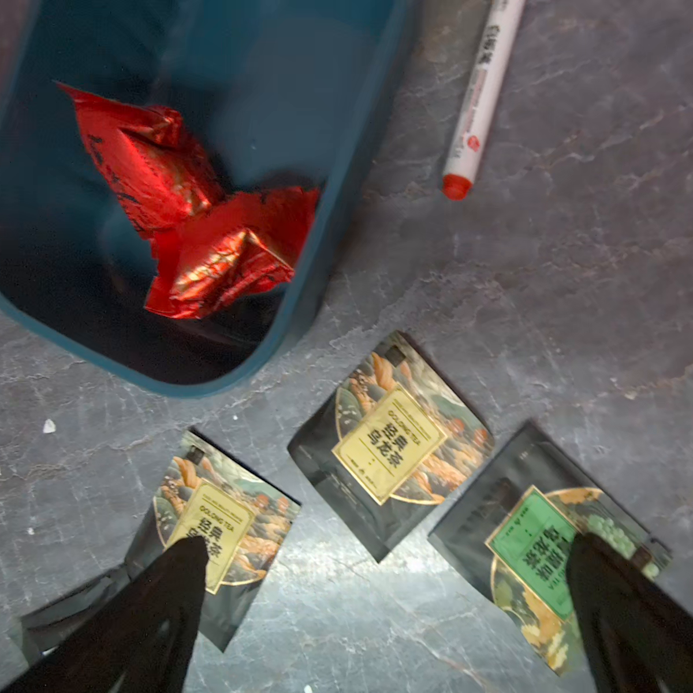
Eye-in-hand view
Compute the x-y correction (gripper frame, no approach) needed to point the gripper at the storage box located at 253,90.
7.6 centimetres left / 10.7 centimetres up
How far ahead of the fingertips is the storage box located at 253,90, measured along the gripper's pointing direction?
19.9 centimetres
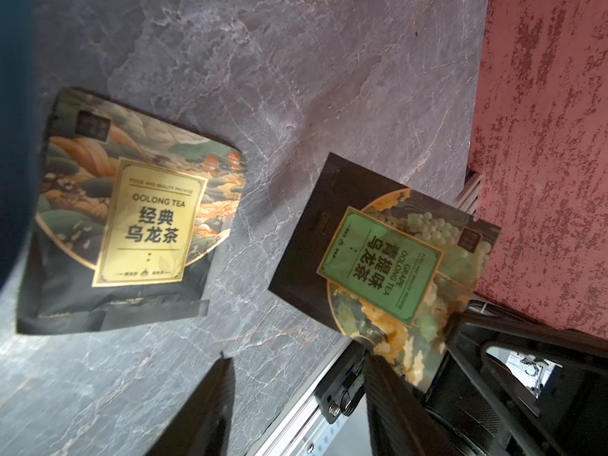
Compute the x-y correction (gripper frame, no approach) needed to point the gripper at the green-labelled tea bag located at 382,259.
3.9 centimetres right / 1.0 centimetres up
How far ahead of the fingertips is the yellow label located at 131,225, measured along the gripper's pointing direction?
4.0 centimetres
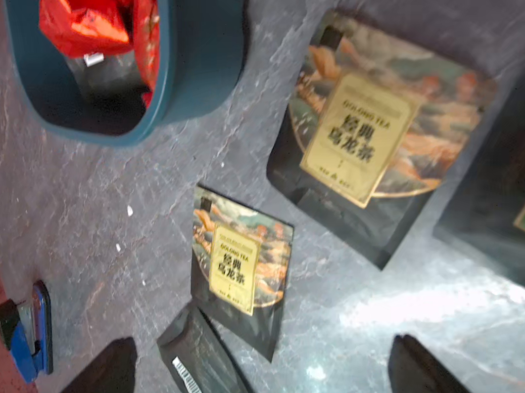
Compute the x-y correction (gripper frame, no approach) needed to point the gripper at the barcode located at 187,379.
6.2 centimetres left / 18.9 centimetres down
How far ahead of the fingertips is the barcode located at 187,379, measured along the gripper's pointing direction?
11.6 centimetres
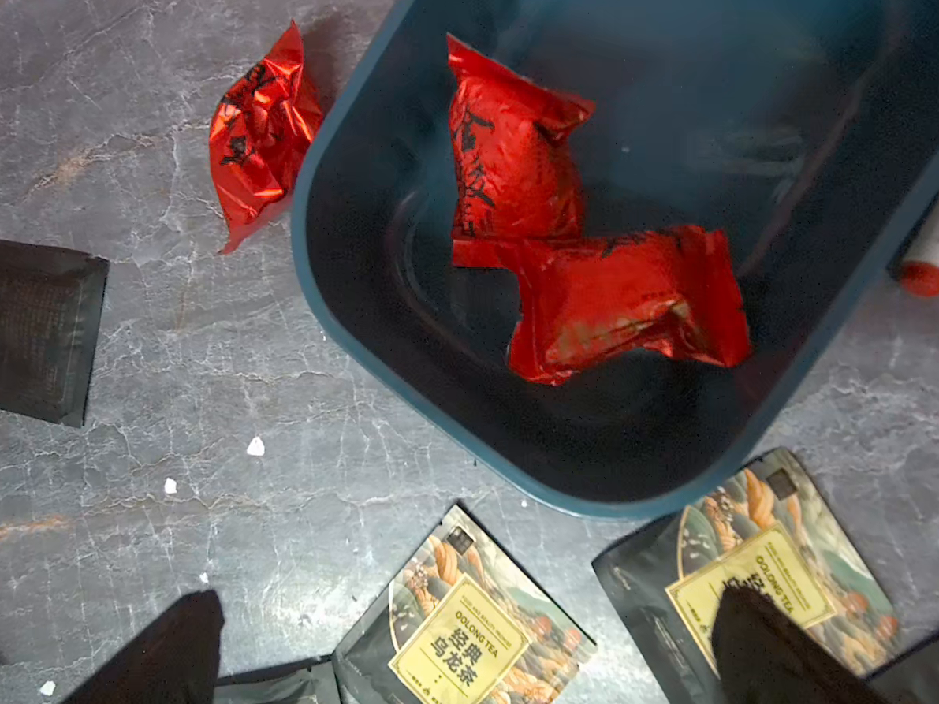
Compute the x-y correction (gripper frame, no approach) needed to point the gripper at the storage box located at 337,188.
4.6 centimetres left / 4.2 centimetres up
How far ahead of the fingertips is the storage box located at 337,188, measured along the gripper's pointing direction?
12.9 centimetres
